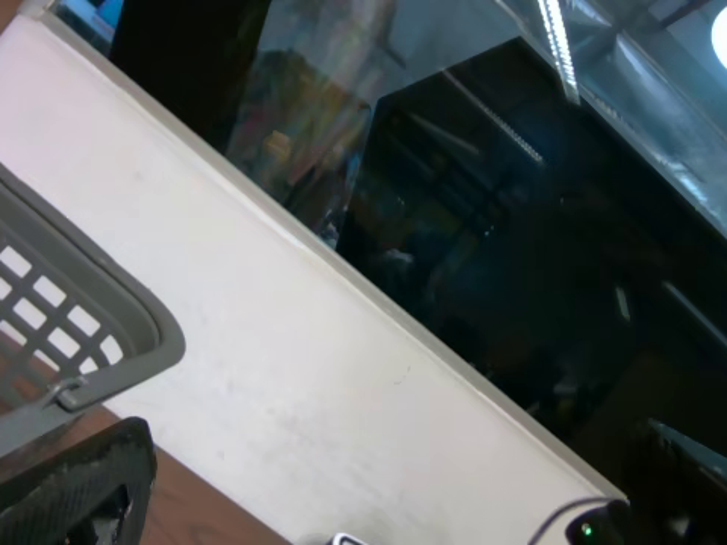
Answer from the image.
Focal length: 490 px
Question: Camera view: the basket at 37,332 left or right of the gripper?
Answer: Left!

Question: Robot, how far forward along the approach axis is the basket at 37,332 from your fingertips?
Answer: 25 cm.

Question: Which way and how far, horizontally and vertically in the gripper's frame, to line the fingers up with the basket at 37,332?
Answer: 27 cm left and 13 cm down.

